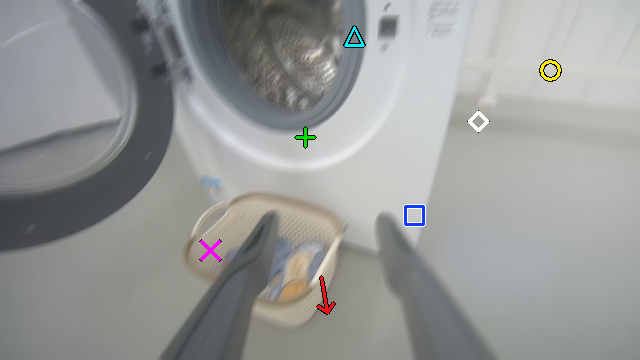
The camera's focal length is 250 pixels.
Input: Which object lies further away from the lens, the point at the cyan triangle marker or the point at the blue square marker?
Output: the point at the blue square marker
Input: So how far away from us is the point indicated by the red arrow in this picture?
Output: 472 mm
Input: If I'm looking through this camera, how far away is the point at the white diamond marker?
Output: 932 mm
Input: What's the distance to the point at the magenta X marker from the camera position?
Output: 512 mm
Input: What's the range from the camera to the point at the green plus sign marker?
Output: 457 mm
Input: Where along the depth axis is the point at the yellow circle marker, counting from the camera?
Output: 831 mm
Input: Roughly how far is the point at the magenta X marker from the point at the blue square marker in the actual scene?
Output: 410 mm
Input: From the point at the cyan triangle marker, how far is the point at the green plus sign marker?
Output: 189 mm
